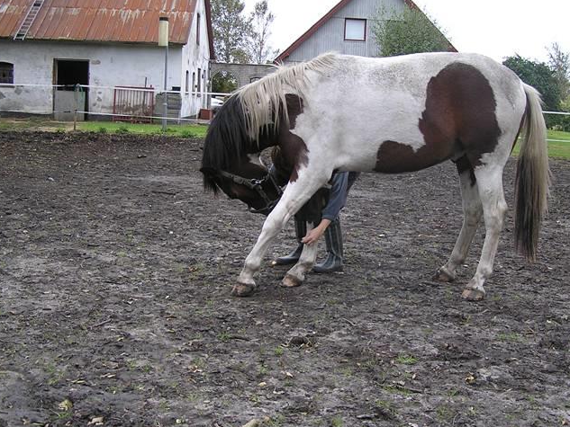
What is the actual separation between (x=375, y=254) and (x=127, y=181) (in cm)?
479

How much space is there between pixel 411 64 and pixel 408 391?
2.57 metres

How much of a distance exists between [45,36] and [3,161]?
46.6 ft

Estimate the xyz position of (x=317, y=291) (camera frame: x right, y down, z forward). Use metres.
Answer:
(0.24, 0.58, 4.89)

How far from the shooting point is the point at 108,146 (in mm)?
13815

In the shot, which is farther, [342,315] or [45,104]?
[45,104]

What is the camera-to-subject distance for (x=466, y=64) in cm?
477

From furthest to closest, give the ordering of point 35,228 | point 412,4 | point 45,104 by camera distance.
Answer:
1. point 412,4
2. point 45,104
3. point 35,228

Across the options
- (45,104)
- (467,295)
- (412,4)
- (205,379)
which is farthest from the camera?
(412,4)

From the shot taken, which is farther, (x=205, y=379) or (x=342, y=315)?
(x=342, y=315)

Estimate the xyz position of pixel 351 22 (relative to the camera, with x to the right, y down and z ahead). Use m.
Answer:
(3.43, -9.82, 34.08)

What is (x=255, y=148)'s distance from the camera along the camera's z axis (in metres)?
4.95

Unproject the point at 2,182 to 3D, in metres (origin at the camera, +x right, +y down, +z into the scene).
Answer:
(-3.73, -0.40, 8.84)

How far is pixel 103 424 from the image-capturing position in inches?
111

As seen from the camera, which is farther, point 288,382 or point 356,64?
point 356,64

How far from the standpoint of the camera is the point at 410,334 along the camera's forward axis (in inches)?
158

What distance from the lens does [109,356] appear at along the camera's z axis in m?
3.54

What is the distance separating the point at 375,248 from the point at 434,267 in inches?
29.3

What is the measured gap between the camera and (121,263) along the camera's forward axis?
538 centimetres

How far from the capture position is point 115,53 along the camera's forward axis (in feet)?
79.3

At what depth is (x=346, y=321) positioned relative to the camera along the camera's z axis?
13.9 feet

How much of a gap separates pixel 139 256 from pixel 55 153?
7426 millimetres

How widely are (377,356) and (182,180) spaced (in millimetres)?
6901
